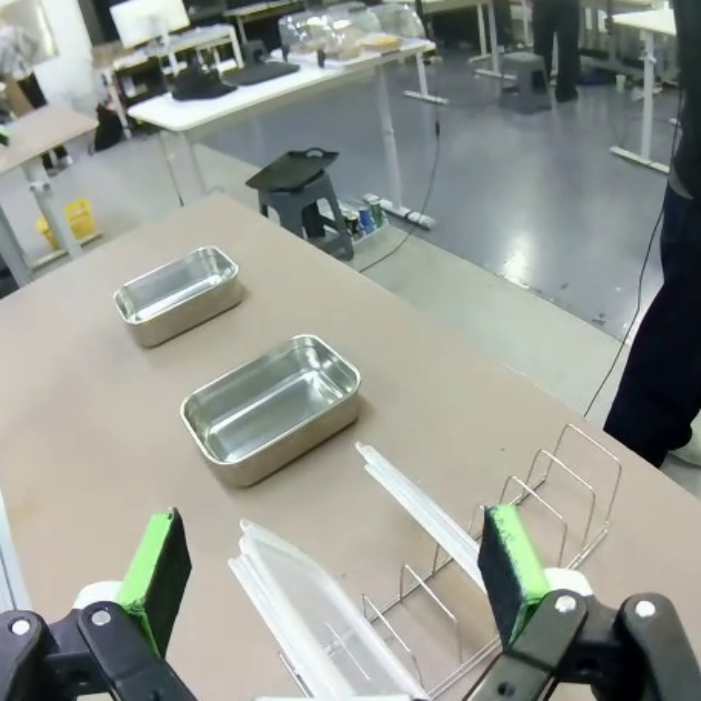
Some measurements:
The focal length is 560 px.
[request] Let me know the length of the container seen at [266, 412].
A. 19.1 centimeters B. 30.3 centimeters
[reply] A
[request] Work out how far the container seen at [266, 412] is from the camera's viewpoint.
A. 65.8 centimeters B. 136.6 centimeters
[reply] A
